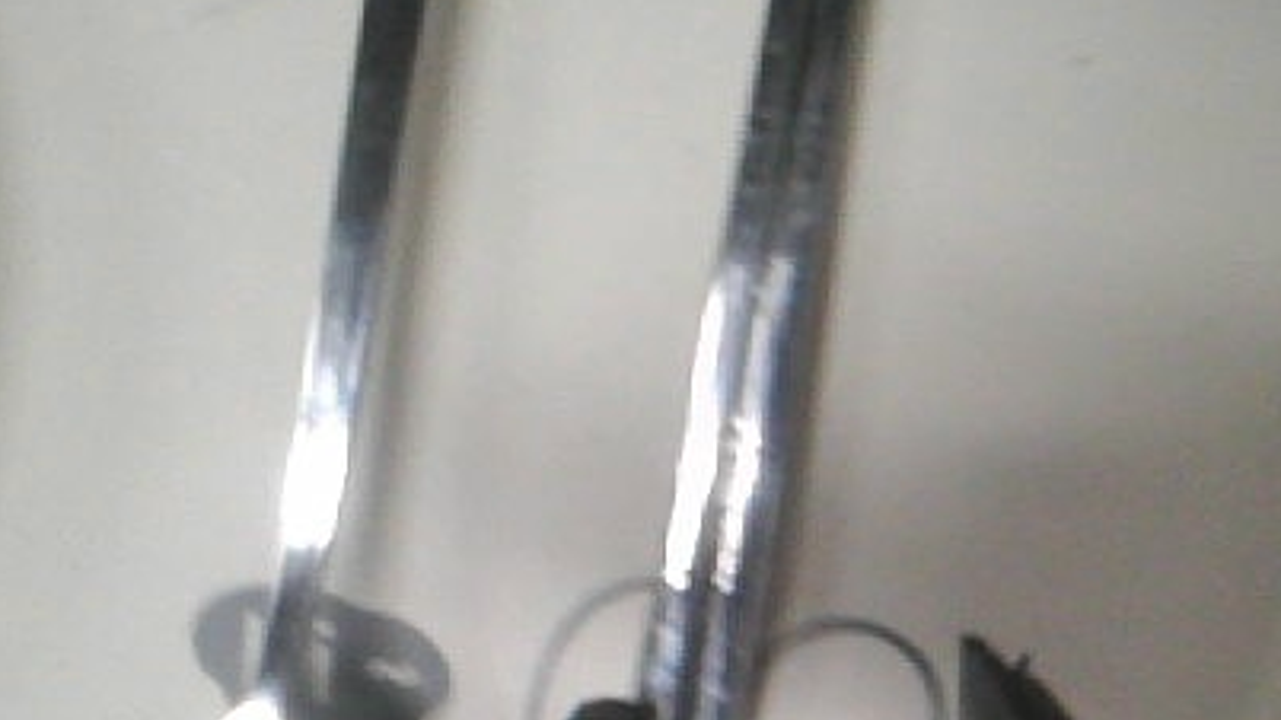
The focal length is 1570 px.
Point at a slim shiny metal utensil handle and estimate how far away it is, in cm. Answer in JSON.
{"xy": [756, 336], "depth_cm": 17.1}
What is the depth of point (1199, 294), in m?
0.163
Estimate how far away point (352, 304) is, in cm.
17.7
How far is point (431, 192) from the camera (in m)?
0.174
